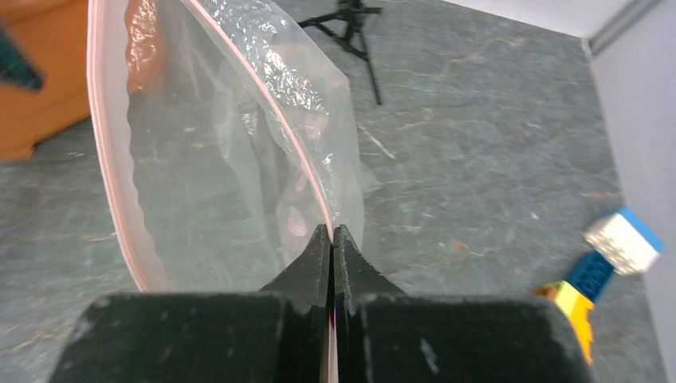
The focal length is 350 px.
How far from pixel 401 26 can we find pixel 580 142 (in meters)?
0.328

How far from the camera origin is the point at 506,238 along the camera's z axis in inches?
16.94

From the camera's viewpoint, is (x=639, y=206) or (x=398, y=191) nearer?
(x=398, y=191)

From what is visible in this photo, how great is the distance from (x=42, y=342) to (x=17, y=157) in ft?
0.634

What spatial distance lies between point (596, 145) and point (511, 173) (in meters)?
0.172

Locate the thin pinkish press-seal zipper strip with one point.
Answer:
(323,211)

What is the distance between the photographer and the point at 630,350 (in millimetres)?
402

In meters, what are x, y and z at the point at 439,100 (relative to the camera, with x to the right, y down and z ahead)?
(0.150, -0.135, 0.500)

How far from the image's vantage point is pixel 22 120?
1.097ft

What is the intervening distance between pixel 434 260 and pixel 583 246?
0.213 m

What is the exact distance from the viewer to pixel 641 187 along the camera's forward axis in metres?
0.500

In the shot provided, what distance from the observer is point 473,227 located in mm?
428

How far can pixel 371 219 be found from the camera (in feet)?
1.339

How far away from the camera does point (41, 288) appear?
321 millimetres

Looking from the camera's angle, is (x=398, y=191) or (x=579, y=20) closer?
(x=398, y=191)

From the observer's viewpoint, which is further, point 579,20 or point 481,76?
point 579,20

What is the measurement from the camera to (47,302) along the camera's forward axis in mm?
318

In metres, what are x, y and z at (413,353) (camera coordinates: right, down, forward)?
(0.007, 0.014, 0.030)
